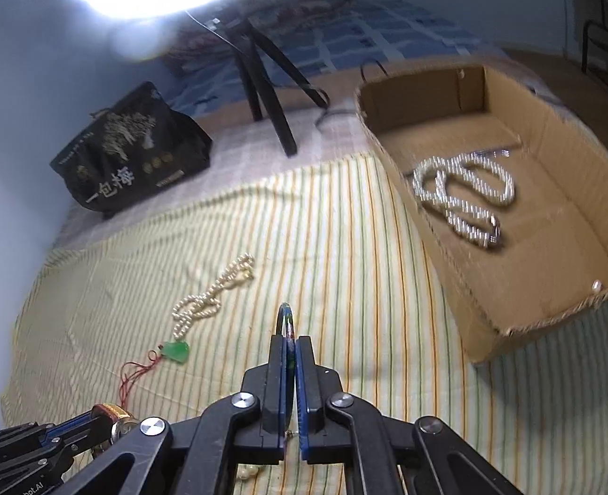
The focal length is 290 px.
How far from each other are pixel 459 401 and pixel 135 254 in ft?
1.177

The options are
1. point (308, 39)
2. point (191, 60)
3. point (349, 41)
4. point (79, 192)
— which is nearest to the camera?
point (79, 192)

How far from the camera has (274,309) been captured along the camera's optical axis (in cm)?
21.4

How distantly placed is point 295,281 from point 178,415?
0.144 metres

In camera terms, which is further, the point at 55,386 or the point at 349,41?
the point at 349,41

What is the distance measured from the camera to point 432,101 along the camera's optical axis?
0.268 meters

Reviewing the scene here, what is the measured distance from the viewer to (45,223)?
446 mm

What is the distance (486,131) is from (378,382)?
0.270 m

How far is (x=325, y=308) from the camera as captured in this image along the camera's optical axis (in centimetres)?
20.2

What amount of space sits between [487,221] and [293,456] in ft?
0.691

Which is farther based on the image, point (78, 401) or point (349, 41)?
point (349, 41)

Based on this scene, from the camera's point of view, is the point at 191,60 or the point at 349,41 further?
the point at 191,60

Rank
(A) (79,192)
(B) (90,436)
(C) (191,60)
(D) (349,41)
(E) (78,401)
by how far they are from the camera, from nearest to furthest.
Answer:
(B) (90,436) → (E) (78,401) → (A) (79,192) → (D) (349,41) → (C) (191,60)

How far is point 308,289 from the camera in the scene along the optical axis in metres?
0.215

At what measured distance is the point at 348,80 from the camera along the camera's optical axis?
16.10 inches

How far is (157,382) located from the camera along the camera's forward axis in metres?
0.206

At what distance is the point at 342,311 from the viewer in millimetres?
197

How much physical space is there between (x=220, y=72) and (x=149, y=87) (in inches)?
22.79

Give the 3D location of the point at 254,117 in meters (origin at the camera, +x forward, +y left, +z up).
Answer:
(0.409, 0.073, 0.200)

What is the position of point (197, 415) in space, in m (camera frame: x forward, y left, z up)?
(0.181, 0.079, -0.126)

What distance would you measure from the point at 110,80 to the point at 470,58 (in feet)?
3.087

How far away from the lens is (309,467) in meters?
0.142

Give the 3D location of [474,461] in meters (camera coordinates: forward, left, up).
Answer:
(0.048, -0.044, -0.052)
